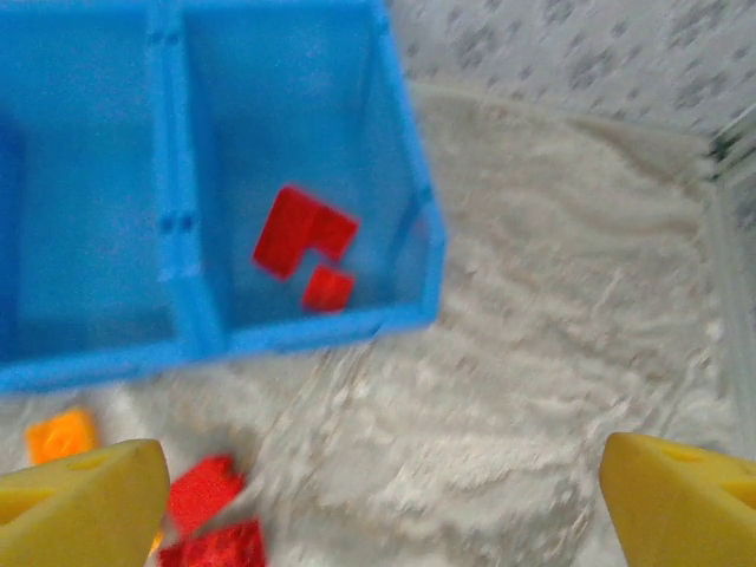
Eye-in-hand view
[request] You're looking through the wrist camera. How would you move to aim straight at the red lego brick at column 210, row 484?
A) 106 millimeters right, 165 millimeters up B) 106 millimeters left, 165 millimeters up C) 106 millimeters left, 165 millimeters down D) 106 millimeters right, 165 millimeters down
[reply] C
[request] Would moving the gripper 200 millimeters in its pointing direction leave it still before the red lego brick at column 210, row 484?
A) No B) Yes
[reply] A
